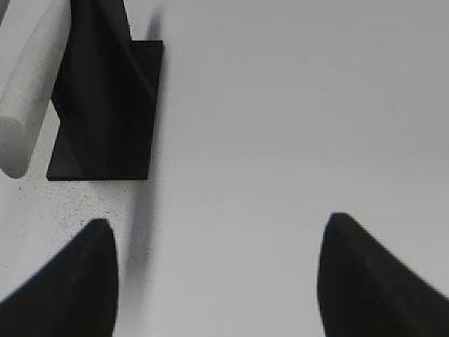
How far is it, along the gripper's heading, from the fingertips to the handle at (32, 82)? 0.166 m.
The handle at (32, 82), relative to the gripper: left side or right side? Left.
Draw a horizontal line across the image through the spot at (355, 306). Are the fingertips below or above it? Above.
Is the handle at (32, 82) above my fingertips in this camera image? Yes.
